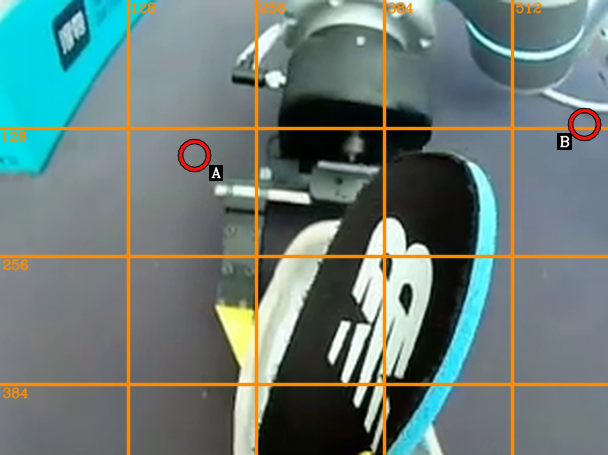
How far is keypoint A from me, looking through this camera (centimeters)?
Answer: 34.3
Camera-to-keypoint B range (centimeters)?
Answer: 43.9
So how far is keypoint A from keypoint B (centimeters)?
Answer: 43.6
